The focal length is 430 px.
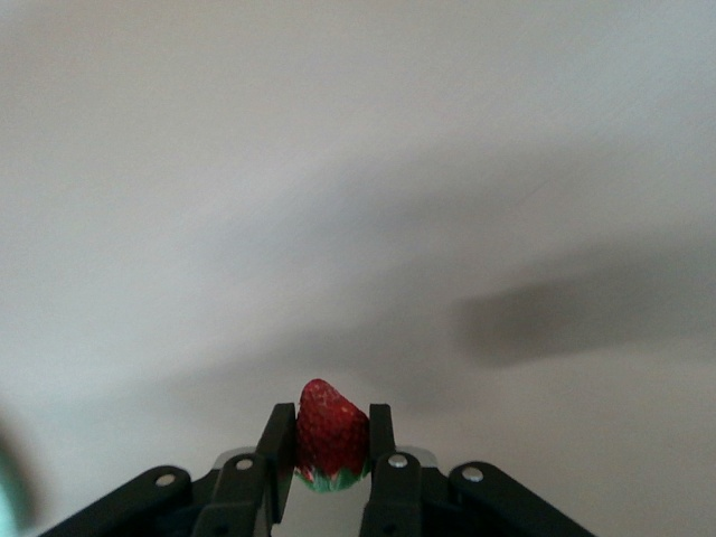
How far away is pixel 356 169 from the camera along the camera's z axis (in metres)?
0.208

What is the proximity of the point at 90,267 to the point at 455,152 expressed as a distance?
27.8cm

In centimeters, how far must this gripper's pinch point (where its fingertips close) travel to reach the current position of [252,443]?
16.5

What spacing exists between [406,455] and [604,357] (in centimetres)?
11.7

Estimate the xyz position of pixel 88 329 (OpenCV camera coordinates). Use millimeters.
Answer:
(-216, 47, 341)

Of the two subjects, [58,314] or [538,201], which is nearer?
[538,201]

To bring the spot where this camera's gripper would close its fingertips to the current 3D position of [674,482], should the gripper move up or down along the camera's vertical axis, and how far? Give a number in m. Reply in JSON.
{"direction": "down", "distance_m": 0.036}

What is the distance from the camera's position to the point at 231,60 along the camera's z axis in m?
0.216

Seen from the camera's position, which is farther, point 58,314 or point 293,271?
point 58,314

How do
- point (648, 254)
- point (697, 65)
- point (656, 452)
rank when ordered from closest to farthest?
point (697, 65)
point (648, 254)
point (656, 452)

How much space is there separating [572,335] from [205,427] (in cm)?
26.0

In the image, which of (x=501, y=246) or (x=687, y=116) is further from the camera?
(x=501, y=246)

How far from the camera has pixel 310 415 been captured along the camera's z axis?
0.481 feet

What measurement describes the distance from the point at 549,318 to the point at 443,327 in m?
0.049

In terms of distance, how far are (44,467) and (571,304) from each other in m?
0.534

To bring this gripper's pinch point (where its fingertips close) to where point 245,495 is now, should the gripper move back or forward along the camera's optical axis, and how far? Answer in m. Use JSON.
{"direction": "back", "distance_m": 0.061}

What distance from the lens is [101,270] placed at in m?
0.312

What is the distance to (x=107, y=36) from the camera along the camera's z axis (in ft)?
0.796

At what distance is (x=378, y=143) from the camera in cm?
20.0

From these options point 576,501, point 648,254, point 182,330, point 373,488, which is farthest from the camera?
point 182,330

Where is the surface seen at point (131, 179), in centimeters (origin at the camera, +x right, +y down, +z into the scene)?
(-14.4, -5.7, 27.0)

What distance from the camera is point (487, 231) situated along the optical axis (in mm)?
193

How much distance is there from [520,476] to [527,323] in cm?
8.5

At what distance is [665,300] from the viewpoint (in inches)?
6.78

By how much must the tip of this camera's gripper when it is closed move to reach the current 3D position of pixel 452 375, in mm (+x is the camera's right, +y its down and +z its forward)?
(58, -6, 57)

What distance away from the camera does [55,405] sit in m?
0.401

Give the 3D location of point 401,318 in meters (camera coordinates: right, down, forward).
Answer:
(0.021, 0.025, 0.224)
